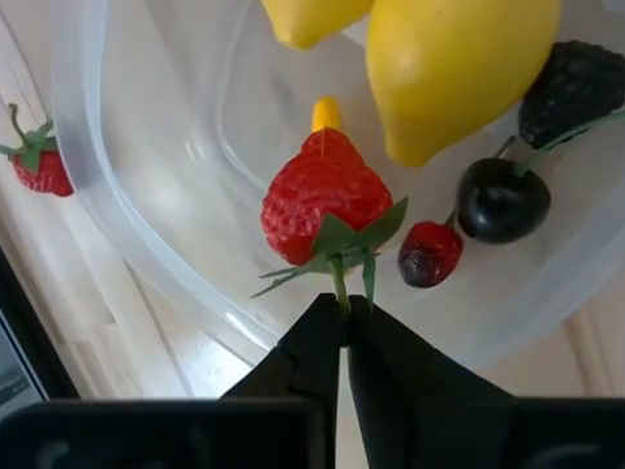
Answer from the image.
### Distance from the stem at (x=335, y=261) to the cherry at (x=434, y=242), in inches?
2.0

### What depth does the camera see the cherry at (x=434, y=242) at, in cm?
12.9

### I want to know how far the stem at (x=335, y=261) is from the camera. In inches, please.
3.6

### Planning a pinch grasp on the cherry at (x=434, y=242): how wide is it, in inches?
0.8

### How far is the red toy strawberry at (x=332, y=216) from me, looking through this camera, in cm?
9.0

